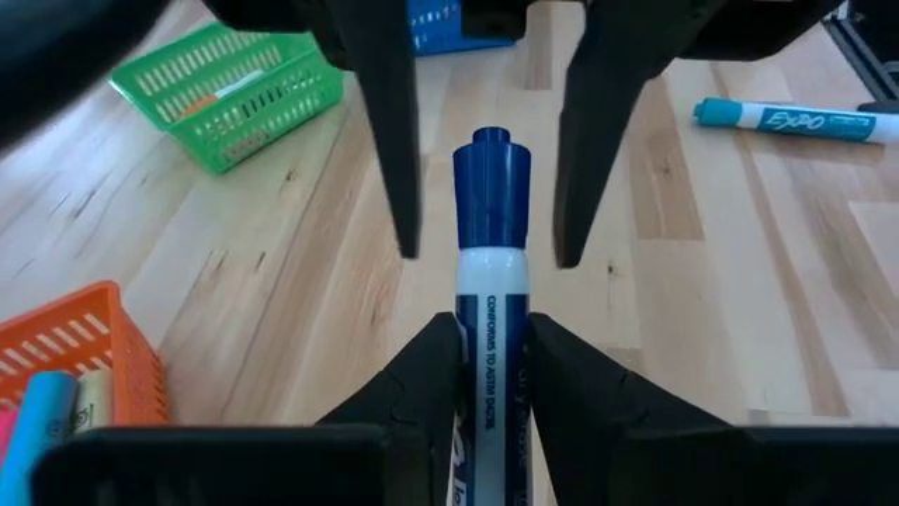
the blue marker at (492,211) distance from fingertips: 1.2 in.
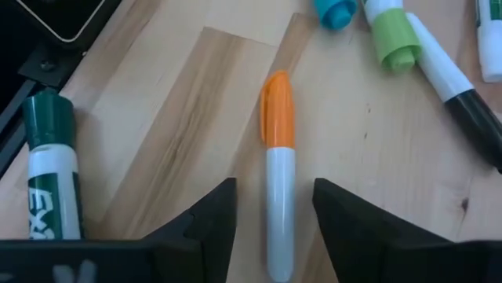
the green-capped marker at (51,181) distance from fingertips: 3.3 in.
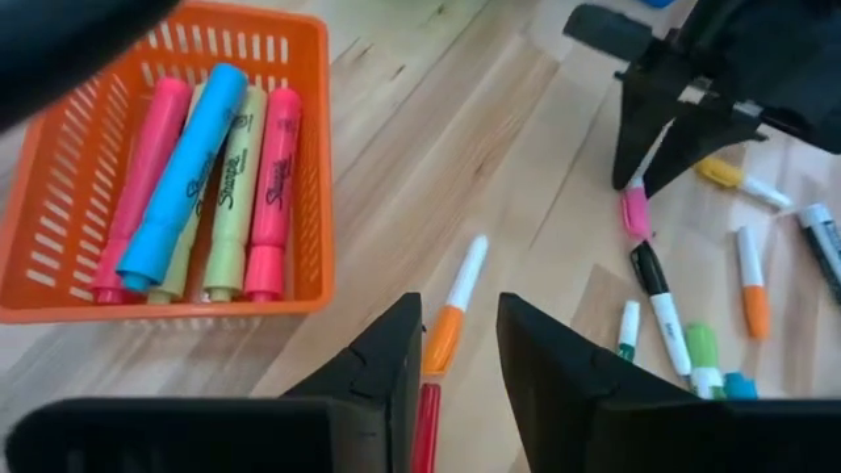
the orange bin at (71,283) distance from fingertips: 6.6 in.
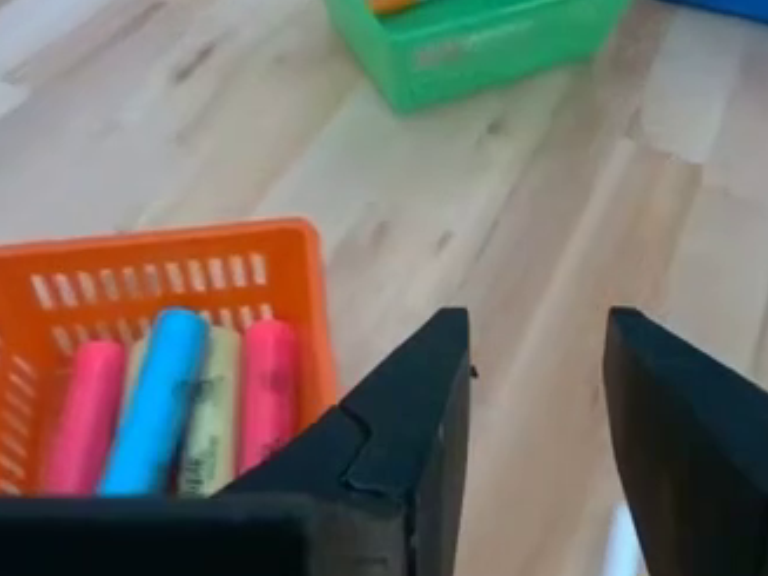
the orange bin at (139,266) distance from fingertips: 7.4 in.
